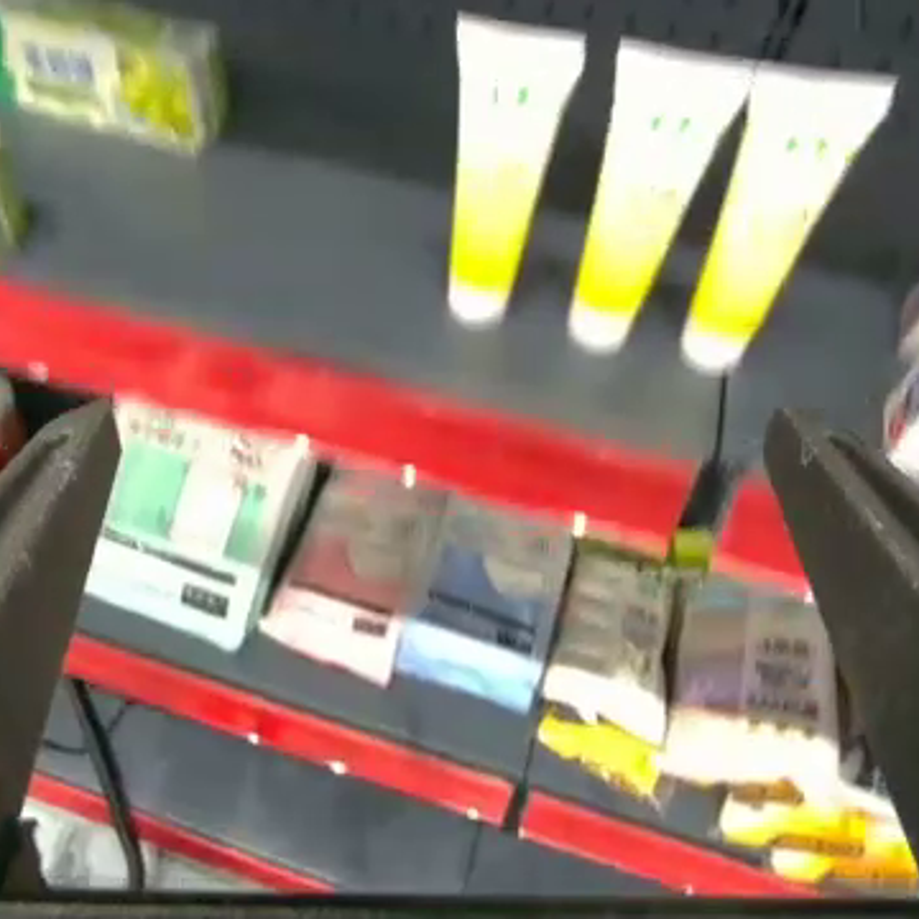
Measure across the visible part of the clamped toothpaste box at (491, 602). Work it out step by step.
Physical size ≈ 10.8 cm
Endpoints: (430, 582), (553, 624)
Apparent size = √((553 − 430)² + (624 − 582)²) = 130 px
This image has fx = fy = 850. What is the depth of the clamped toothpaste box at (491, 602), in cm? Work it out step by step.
Depth = focal length × physical size ÷ apparent size = 850 × 10.8 ÷ 130 = 70.6 cm
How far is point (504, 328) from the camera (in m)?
0.38
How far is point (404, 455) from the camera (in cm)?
36.1
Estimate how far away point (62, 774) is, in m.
1.05
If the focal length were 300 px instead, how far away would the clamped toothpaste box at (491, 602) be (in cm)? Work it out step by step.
Depth = focal length × physical size ÷ apparent size = 300 × 10.8 ÷ 130 = 24.9 cm
